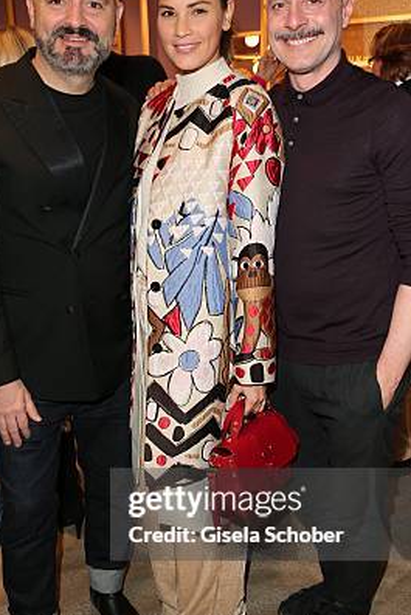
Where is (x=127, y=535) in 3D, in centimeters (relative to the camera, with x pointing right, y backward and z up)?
(-24, -202, -69)

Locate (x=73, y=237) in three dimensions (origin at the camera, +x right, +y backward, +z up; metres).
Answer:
(-0.32, -1.64, 0.17)

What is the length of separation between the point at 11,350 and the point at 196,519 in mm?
641

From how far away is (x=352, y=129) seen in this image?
1622mm

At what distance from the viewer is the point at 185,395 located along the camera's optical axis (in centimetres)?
166

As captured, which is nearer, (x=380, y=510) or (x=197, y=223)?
(x=197, y=223)

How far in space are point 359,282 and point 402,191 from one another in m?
0.24

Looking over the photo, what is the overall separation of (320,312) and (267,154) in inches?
16.4

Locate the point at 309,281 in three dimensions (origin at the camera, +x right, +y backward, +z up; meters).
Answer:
(0.26, -1.72, 0.06)

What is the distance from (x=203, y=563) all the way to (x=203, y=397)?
475mm

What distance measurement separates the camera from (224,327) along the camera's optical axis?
1659 mm

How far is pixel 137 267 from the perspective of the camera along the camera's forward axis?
1.71 metres

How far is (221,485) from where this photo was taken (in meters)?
1.64

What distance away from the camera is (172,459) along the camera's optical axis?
5.55ft

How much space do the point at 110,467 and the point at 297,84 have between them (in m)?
1.12

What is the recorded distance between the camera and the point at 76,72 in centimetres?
162

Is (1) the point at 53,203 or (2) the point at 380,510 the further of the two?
(2) the point at 380,510

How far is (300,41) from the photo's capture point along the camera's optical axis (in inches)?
65.6

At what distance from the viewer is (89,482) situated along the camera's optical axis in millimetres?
1916

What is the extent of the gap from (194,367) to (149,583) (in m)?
1.04
